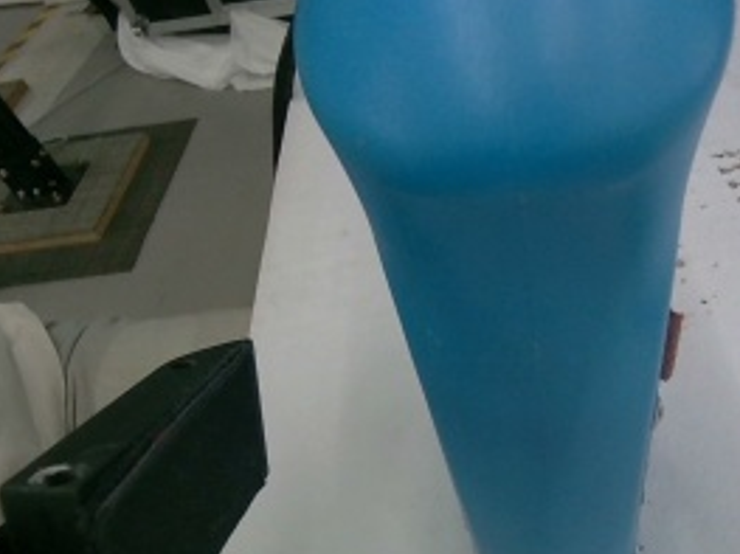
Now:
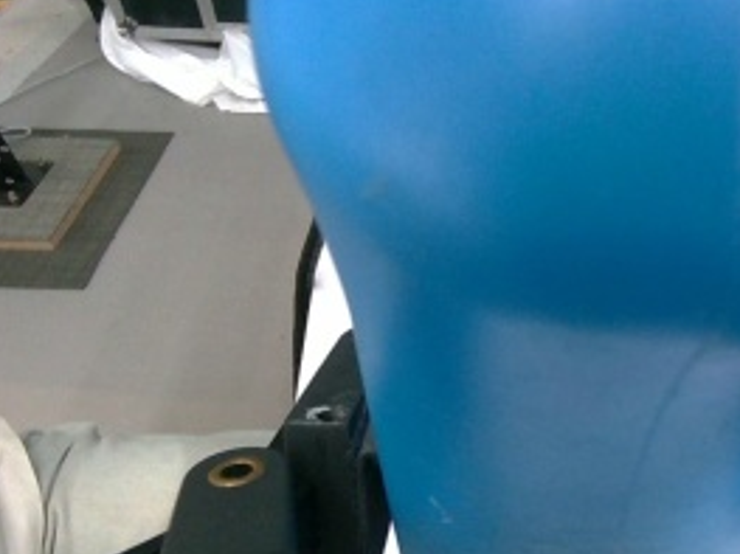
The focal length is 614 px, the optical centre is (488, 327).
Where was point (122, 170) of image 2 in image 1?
[153, 159]
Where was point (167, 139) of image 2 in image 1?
[192, 125]
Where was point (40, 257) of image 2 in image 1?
[89, 248]
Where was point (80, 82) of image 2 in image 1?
[106, 89]
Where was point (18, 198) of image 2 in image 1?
[62, 198]
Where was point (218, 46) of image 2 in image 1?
[227, 30]
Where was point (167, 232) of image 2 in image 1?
[201, 208]
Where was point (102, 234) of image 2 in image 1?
[142, 219]
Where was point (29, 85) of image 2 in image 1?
[61, 100]
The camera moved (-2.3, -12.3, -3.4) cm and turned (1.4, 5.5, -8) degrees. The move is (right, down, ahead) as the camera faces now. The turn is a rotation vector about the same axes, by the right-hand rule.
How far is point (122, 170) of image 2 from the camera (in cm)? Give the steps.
In image 1: (153, 159)
Lens distortion: small
Corrected for the turn = (153, 159) rotated by (-1.4, -5.5, 8) degrees = (103, 114)
Shift in y = 114 − 170 = -56 px
Pixels from centre = 114 − 327 = -213 px
Depth = (focal length × move down − pixels from centre × move ahead) ÷ shift = (614 × (-12.3) − (-213) × (-3.4)) ÷ (-56) = (-7552.2 − 724.2) ÷ (-56) = -8276.4 ÷ (-56) = 147.8 cm
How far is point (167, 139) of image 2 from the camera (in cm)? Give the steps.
In image 1: (192, 125)
Lens distortion: small
Corrected for the turn = (192, 125) rotated by (-1.4, -5.5, 8) degrees = (151, 87)
Shift in y = 87 − 139 = -52 px
Pixels from centre = 87 − 327 = -240 px
Depth = (focal length × move down − pixels from centre × move ahead) ÷ shift = (614 × (-12.3) − (-240) × (-3.4)) ÷ (-52) = (-7552.2 − 816) ÷ (-52) = -8368.2 ÷ (-52) = 160.9 cm
